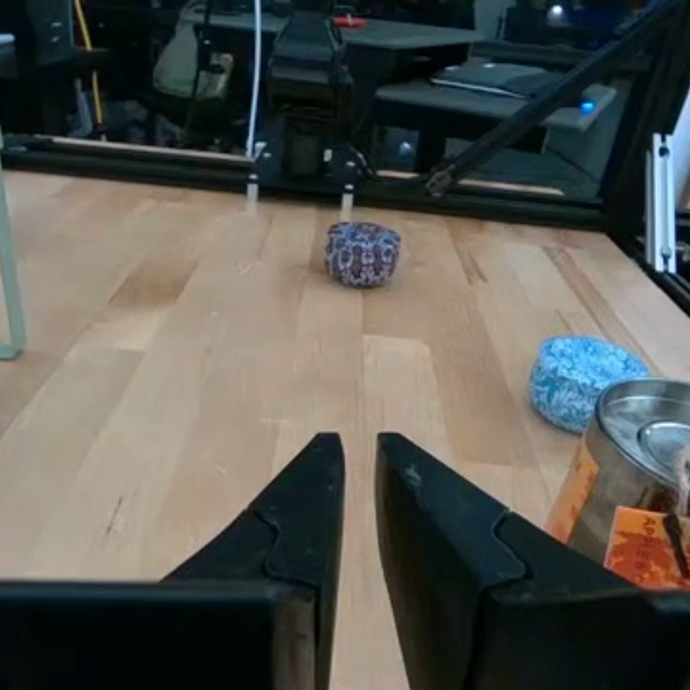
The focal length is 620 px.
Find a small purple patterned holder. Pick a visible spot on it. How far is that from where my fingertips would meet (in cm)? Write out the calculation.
Where the fingertips would meet: at (354, 460), depth ~ 11.0 cm
Small purple patterned holder: at (361, 242), depth ~ 50.7 cm
Ahead = object depth - fingertip depth = 50.7 - 11.0 = 39.7 cm
Right of the fingertips ~ 4.2 cm
Down from the fingertips ~ -10.8 cm
Total distance = sqrt(ahead**2 + right**2 + down**2) = sqrt(39.7**2 + 4.2**2 + (-10.8)**2) = 41.4 cm
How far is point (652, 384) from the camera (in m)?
0.24
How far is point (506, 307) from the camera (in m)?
0.52
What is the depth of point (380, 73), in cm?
113.5
